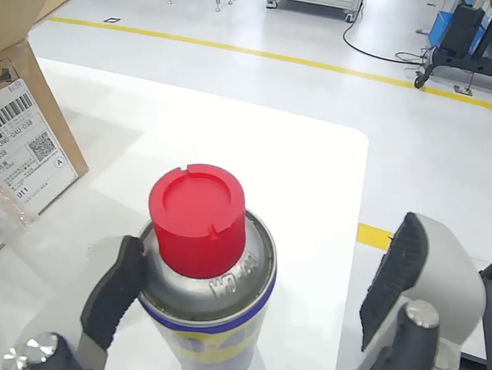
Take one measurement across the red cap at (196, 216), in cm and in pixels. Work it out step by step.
True span: about 4.1 cm
Edges: (196, 164), (198, 278)
Span in the image = sqrt((198 - 196)^2 + (278 - 164)^2) = 114 px
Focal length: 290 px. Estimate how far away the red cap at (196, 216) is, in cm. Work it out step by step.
Distance = focal length * true span / span in the image = 290 * 4.1 / 114 = 10.4 cm
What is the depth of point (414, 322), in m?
0.073
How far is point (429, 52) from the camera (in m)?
2.208
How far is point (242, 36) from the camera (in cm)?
238.7
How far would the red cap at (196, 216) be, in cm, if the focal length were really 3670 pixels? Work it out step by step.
Distance = focal length * true span / span in the image = 3670 * 4.1 / 114 = 132.0 cm
